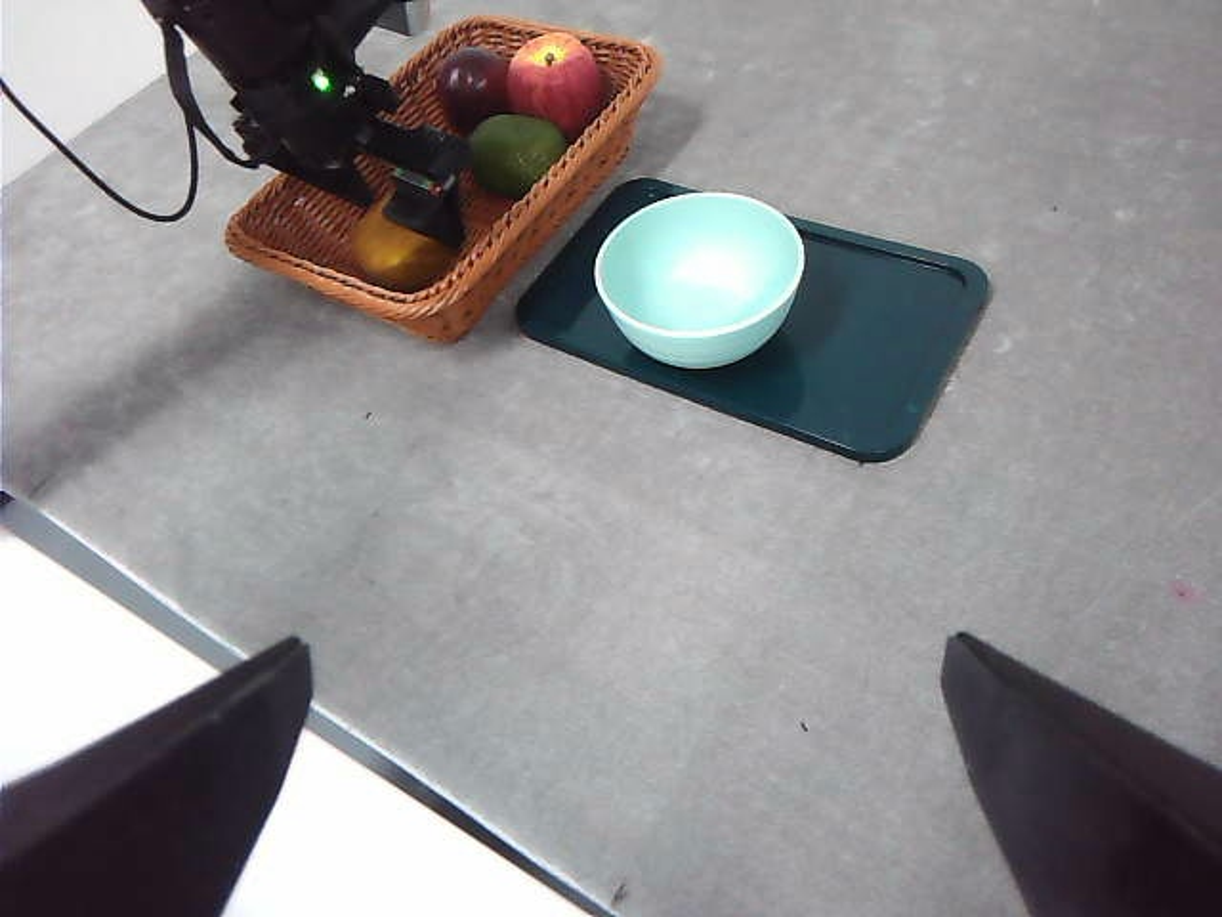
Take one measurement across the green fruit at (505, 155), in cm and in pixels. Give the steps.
Real span ≈ 6.2 cm
Edge pixels: (479, 184), (541, 118)
Span in the image = √((541 - 479)² + (184 - 118)²) = 91 px
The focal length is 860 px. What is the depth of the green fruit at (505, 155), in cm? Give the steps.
Distance = focal length × real span / span in the image = 860 × 6.2 / 91 = 58.6 cm
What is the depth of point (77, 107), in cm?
79.8
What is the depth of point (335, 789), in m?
0.41
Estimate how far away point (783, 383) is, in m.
0.50
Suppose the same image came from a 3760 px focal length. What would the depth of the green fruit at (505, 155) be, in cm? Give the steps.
Distance = focal length × real span / span in the image = 3760 × 6.2 / 91 = 256.2 cm
